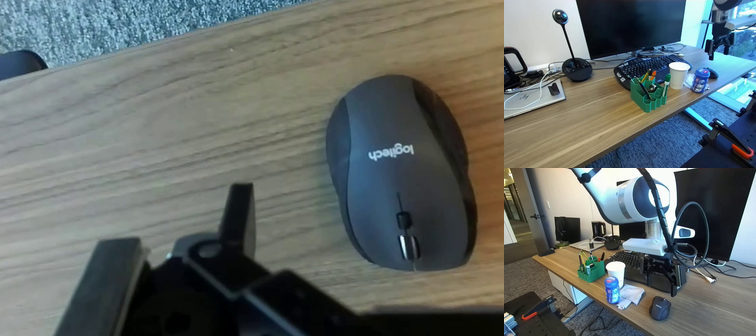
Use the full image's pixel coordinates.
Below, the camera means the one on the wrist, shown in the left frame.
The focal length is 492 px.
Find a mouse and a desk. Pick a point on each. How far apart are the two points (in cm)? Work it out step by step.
Mouse: pixel (389, 175), depth ≈ 22.3 cm
Desk: pixel (40, 162), depth ≈ 30.0 cm
Difference across the image ≈ 19.8 cm
Depth difference = 30.0 - 22.3 = 7.7 cm
Straight-line distance = sqrt(difference across the image^2 + depth difference^2) = sqrt(19.8^2 + 7.7^2) = 21.2 cm
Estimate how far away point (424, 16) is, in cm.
24.3
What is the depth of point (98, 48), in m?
1.054
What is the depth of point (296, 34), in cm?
25.5
